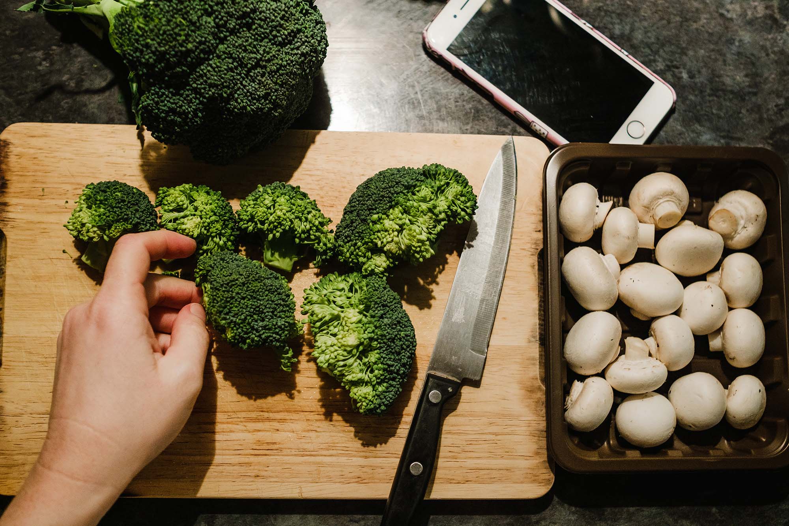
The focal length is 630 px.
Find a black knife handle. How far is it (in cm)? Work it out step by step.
Pixel: (419, 452)
Opposite edges: (395, 524), (441, 376)
Size in pixels = √((441 - 395)² + (524 - 376)²) = 155 px
Physical size ≈ 9.1 cm
Depth = focal length × physical size / size in pixels = 630 × 9.1 / 155 = 37.0 cm
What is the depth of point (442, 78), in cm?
43.4
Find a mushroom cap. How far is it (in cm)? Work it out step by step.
Pixel: (650, 289)
Opposite edges: (619, 277), (681, 302)
Size in pixels = √((681 - 619)² + (302 - 277)²) = 67 px
Physical size ≈ 4.0 cm
Depth = focal length × physical size / size in pixels = 630 × 4.0 / 67 = 37.6 cm
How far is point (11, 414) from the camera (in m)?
0.37
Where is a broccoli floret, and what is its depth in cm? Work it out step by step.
Pixel: (361, 337)
Opposite edges: (334, 274), (389, 407)
Size in pixels = √((389 - 334)² + (407 - 274)²) = 144 px
Physical size ≈ 8.1 cm
Depth = focal length × physical size / size in pixels = 630 × 8.1 / 144 = 35.4 cm
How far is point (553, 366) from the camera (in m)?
0.37
